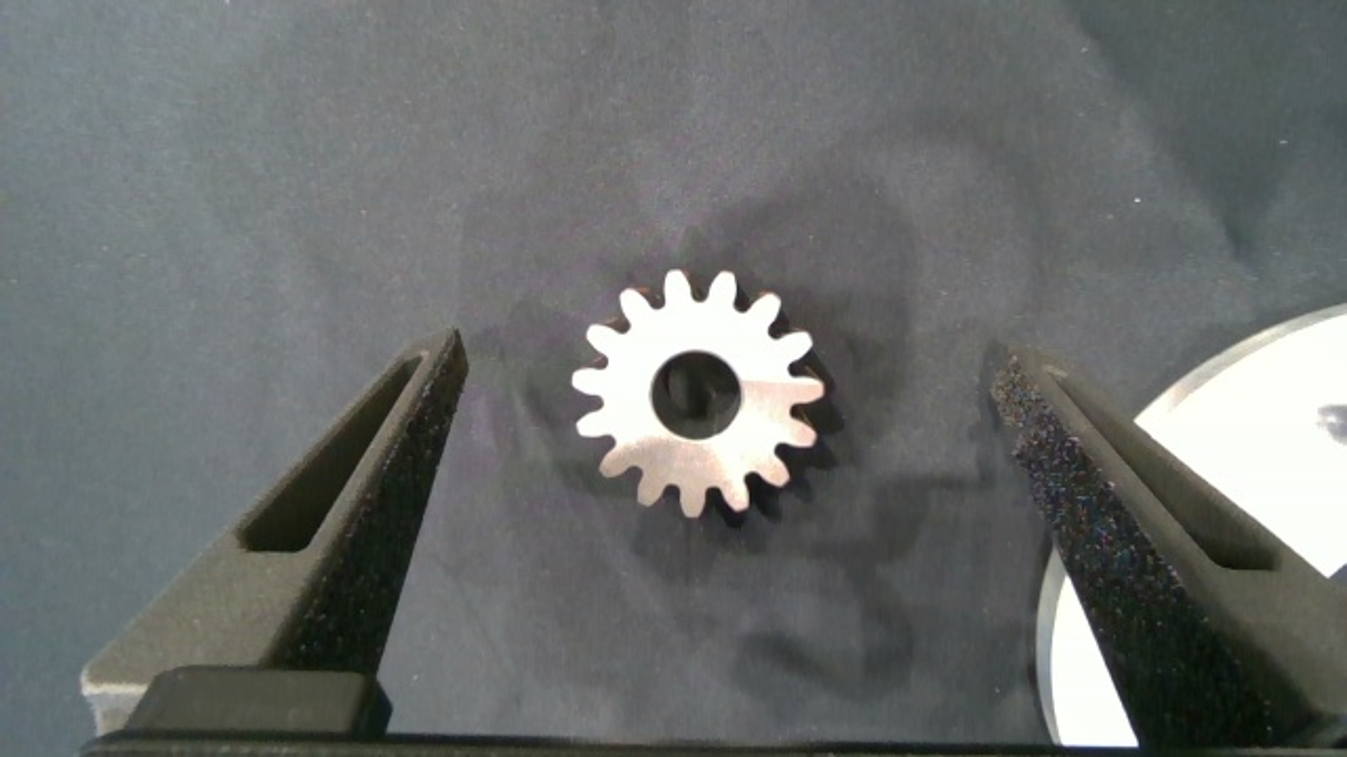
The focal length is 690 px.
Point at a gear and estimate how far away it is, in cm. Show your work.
Pixel: (689, 326)
Edge pixels: (588, 394), (821, 394)
Span in pixels = 821 - 588 = 233 px
Real span: about 3.9 cm
Distance = focal length * real span / span in pixels = 690 * 3.9 / 233 = 11.5 cm
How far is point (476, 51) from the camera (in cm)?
13.5
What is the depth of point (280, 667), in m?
0.06
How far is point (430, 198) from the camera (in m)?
0.14
